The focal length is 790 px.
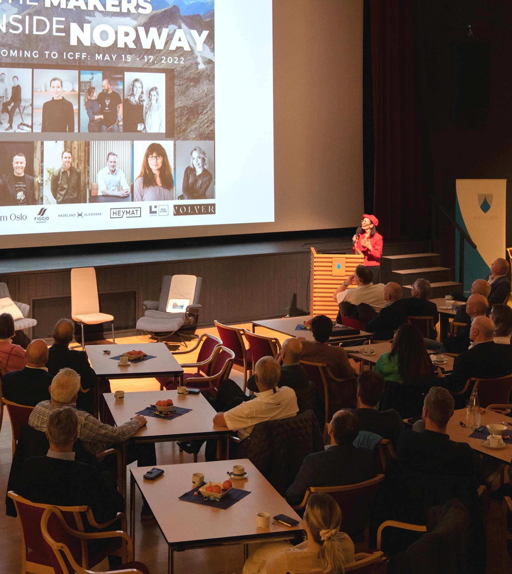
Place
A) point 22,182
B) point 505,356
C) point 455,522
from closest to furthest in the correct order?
point 455,522 < point 505,356 < point 22,182

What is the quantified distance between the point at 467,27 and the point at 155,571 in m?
10.5

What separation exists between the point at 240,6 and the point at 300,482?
8.48 m

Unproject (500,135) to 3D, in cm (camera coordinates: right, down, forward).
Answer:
(400, -249, 1306)

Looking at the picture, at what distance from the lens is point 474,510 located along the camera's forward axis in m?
3.68

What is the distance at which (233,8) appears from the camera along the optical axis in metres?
10.7

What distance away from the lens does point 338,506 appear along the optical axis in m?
2.94

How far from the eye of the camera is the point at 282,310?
1087 centimetres

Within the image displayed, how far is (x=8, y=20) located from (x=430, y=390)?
288 inches

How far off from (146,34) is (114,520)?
7.73 metres

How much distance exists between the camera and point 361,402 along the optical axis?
4.40 m

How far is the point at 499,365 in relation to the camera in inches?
214

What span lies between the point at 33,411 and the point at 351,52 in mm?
9027

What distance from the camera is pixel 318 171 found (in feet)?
38.7

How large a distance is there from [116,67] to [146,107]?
2.05 feet

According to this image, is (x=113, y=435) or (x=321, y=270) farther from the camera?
(x=321, y=270)

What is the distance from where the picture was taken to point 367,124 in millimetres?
12144

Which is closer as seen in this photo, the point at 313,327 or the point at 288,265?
the point at 313,327

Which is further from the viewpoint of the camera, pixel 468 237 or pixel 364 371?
pixel 468 237

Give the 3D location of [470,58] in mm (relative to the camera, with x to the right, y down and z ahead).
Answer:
(3236, -3461, 12039)

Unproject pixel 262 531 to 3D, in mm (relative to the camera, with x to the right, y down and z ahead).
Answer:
(26, 996, 3211)

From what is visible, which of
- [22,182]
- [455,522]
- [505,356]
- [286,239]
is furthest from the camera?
[286,239]

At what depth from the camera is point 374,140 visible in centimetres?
1187
